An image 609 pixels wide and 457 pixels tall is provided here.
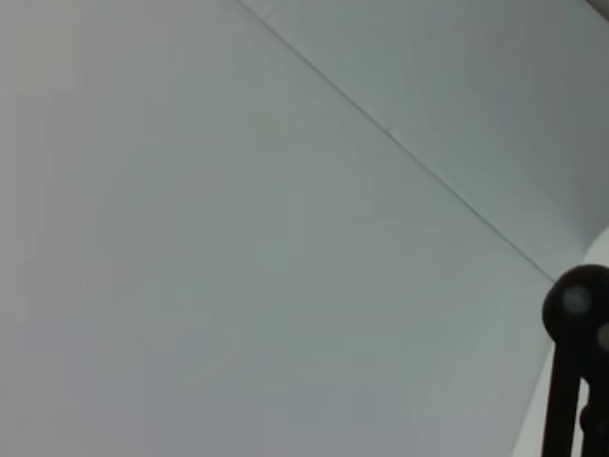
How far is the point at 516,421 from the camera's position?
62.4 cm

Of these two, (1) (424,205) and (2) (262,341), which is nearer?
(2) (262,341)

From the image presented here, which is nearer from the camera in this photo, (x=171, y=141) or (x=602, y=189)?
(x=171, y=141)

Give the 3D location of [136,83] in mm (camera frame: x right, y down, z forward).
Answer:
(-96, -84, 598)

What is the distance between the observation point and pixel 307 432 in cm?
54.0

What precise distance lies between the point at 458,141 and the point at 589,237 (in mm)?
117

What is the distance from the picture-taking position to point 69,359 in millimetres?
487

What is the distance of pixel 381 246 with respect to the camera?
0.638m

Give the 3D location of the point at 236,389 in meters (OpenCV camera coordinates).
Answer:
(-0.034, 0.082, 0.530)

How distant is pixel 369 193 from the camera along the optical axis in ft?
2.153

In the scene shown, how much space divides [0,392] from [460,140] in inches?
15.27

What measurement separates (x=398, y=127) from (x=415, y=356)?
170 mm

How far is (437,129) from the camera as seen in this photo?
72.4cm

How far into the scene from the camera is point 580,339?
192 mm

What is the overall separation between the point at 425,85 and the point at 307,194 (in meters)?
0.165

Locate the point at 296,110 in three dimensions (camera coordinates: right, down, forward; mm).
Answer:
(-5, -74, 658)

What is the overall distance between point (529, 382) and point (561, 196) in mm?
168

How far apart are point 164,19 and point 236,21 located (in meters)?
0.055

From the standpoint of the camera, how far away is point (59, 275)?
1.665ft

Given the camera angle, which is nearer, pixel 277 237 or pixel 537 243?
pixel 277 237

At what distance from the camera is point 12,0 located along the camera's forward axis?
579mm
